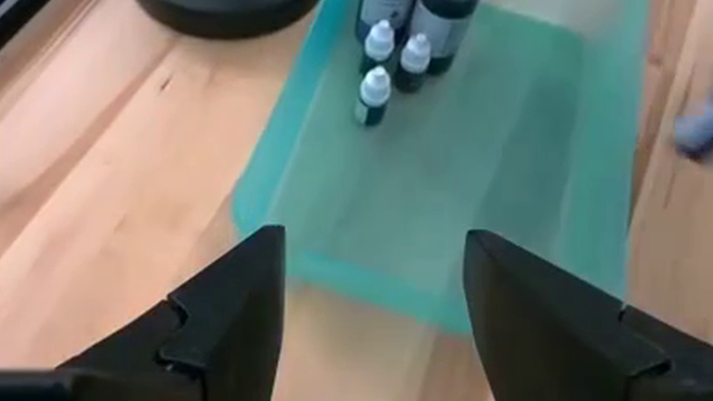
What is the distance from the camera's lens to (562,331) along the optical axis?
0.243 feet

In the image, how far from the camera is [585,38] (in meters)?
0.421

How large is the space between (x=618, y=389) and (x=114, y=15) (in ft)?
1.333

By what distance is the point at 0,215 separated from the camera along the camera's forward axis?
32.6 centimetres

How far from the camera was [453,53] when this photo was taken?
38.1 centimetres

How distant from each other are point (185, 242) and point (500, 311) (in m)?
0.269

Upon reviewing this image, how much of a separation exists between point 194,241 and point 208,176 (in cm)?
4.1

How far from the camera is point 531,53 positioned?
16.20 inches

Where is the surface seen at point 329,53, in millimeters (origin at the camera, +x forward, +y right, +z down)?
(392, -19, -100)

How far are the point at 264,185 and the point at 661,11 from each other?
0.329 metres

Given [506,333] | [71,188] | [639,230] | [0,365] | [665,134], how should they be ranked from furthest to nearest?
[665,134] > [639,230] > [71,188] > [0,365] > [506,333]

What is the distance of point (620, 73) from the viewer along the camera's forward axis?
14.73 inches

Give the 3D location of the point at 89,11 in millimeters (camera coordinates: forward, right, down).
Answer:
(388, -185, -130)

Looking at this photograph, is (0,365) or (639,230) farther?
(639,230)

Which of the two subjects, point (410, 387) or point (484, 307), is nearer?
point (484, 307)

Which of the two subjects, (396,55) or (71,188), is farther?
(396,55)

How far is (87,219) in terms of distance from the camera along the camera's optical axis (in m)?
0.331

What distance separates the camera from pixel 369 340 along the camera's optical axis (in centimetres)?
32.2

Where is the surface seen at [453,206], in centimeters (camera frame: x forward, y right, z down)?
(35.8, 5.8, 0.3)

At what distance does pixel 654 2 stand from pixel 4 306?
483mm

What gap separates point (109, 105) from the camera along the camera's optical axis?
14.21 inches

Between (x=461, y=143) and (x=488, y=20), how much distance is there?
0.352 feet

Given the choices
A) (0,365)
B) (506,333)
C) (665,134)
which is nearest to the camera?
(506,333)
